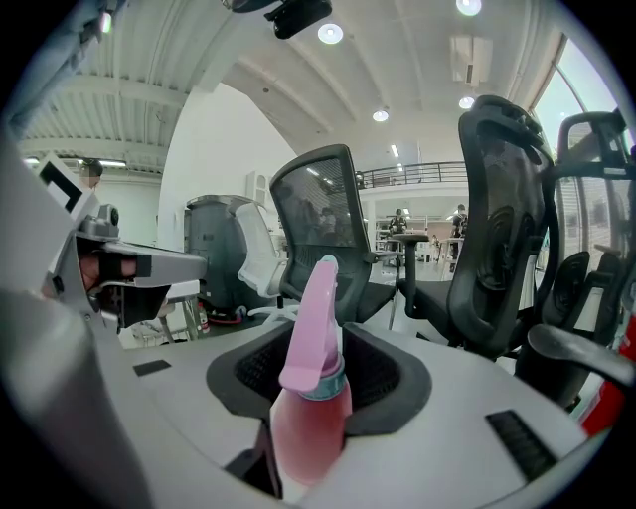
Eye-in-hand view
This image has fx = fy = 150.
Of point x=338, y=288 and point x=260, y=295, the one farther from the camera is point x=260, y=295.
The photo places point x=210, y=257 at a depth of 103.3 cm.
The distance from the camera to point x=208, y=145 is 140.7 cm.
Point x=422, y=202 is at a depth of 388.3 cm.
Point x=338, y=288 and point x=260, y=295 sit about 47.7 cm from each other.
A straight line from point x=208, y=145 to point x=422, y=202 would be 515.7 cm long.
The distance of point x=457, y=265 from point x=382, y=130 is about 594.7 cm.
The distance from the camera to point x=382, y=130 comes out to 412.5 cm.
